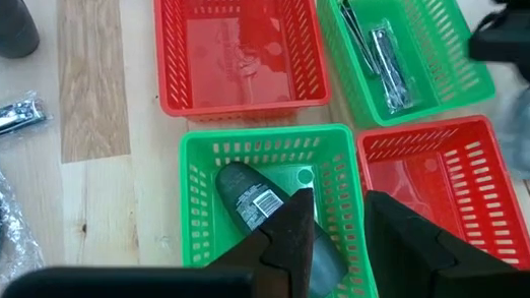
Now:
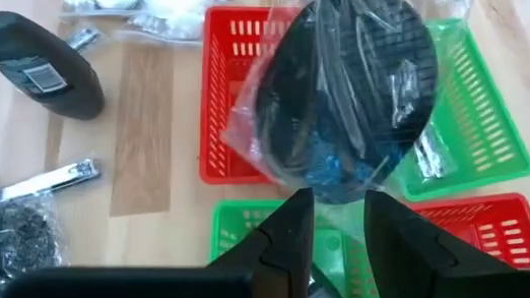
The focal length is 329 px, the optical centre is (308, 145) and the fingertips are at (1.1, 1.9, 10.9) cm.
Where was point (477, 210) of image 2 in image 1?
[443, 135]
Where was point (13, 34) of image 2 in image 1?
out of view
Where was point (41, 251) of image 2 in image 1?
out of view
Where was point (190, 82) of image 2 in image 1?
[140, 16]
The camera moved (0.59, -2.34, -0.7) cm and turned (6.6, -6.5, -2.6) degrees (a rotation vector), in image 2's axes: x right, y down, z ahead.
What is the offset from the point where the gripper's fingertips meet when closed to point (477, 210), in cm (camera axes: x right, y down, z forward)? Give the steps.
Same point in image 1: (443, 135)
Lens distortion: small
Without the rotation = (443, 135) rotated by (-6.6, 6.5, 2.6) degrees = (489, 181)
Disparity in y = 181 - 210 = -29 px
Pixels from centre = 181 - 145 = 36 px
Depth = (focal length * move down - pixels from centre * move ahead) / disparity = (329 * (-2.34) - 36 * (-0.7)) / (-29) = (-769.86 - (-25.2)) / (-29) = -744.66 / (-29) = 25.7 cm
Right of the camera: about 13.4 cm
Down from the camera: about 5.1 cm
From the fingertips = (right, down, depth) - fingertips = (13.4, 5.1, 25.7) - (1.1, 1.9, 10.9) = (12.3, 3.2, 14.8) cm
Is that point where the fingertips would close? no
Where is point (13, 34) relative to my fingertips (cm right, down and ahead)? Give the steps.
Same point in image 1: out of view, so can't triangulate
Depth: about 19.4 cm
Right of the camera: about -17.6 cm
Down from the camera: about -6.6 cm
From the fingertips = (right, down, depth) - fingertips = (-17.6, -6.6, 19.4) - (1.1, 1.9, 10.9) = (-18.7, -8.5, 8.5) cm
Is that point where the fingertips would close? no
